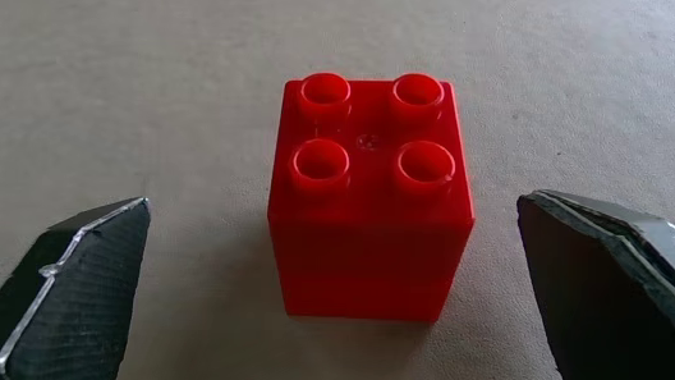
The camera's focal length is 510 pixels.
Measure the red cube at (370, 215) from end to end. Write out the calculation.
Actual span ≈ 4.6 cm
Edge pixels: (364, 317), (379, 81)
Apparent span = sqrt((379 - 364)^2 + (317 - 81)^2) = 236 px
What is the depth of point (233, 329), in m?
0.102
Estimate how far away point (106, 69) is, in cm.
15.8
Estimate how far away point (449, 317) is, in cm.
10.2
